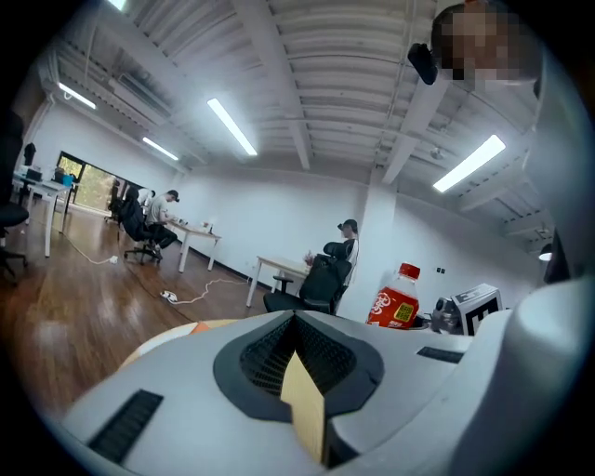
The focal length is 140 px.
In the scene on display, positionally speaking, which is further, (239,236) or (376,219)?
(239,236)

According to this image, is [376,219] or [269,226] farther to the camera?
[269,226]

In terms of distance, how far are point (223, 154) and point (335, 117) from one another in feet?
9.798

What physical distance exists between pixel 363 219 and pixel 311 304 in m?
1.814

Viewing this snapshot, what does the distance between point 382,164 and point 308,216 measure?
65.29 inches

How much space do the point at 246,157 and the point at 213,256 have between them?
242.8 centimetres

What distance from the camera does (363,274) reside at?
7.508 feet

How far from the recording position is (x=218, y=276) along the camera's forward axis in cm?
251.1

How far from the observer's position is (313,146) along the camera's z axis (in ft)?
7.355

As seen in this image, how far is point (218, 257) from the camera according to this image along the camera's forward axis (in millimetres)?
3064

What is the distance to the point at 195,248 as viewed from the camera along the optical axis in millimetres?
3189

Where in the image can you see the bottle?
(398,299)

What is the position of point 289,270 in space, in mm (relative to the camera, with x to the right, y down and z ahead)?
(-104, 418, 1781)

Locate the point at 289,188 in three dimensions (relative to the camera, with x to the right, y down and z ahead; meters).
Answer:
(-0.167, -1.020, 2.807)

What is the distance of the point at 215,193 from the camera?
324.0 centimetres

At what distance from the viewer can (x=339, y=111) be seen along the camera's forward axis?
4.586 ft

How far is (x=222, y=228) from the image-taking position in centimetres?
309.2

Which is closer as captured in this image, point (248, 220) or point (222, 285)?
point (222, 285)
